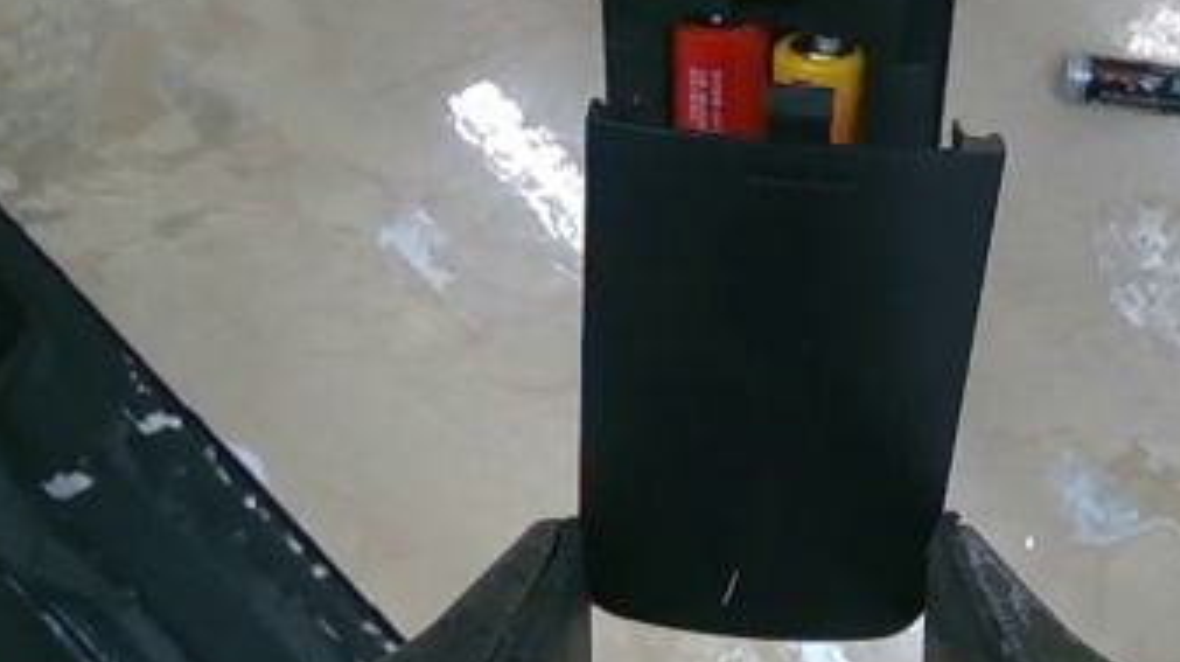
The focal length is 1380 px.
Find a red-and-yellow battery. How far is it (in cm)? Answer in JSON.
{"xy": [719, 54], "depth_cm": 13.3}
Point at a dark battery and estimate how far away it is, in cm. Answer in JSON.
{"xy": [1171, 89], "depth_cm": 27.2}
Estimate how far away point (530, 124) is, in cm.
30.3
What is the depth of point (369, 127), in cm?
30.9
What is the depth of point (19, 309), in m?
0.326
